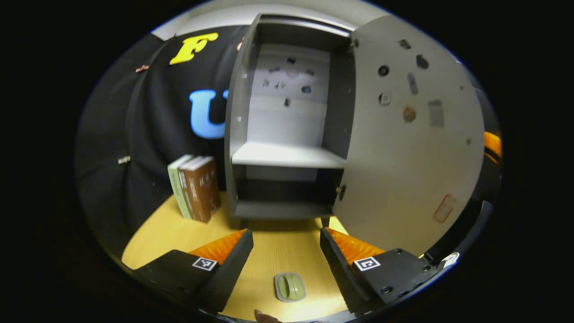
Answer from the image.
Prompt: How far into the scene is pixel [221, 174], counting from the camera?
Response: Maybe 0.793 meters.

Prompt: Depth reading at pixel [307, 86]?
Response: I'd say 0.590 meters.

Prompt: Quick one: depth of pixel [401, 202]?
Response: It's about 0.198 meters away.

Prompt: How far away from the viewer does pixel [406, 173] sit?
Response: I'd say 0.194 meters.

Prompt: am i right that pixel [251, 204] is further from camera than pixel [186, 145]
Response: No

Prompt: What's the camera depth reading for pixel [279, 93]?
Response: It's 0.596 meters away.

